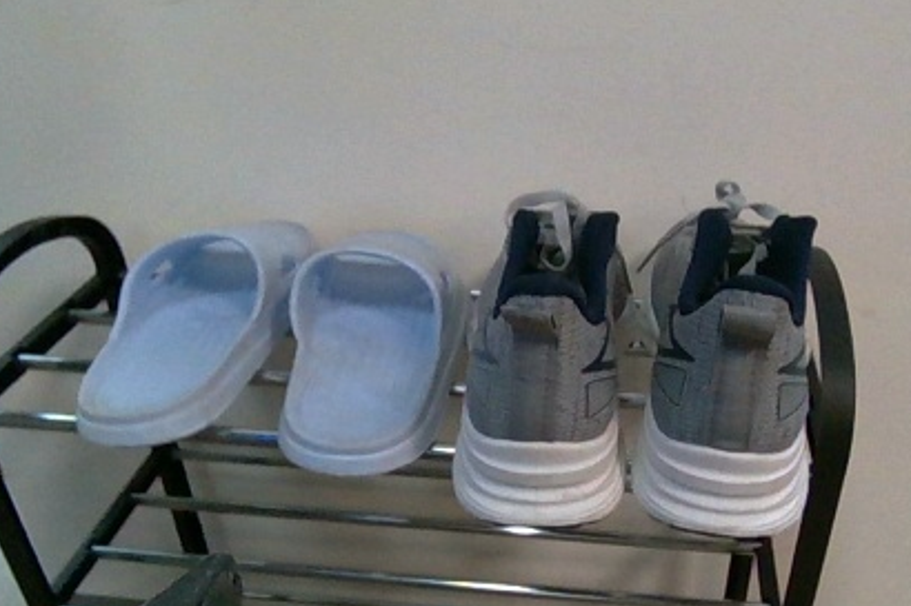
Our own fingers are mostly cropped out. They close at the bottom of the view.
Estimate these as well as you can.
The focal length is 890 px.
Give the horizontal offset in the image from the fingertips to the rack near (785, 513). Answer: Roughly 4.0 inches right for the rack near (785, 513).
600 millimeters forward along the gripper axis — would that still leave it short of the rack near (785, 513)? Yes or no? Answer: no
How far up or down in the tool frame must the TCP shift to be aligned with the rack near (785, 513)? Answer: Move 7.0 inches down.
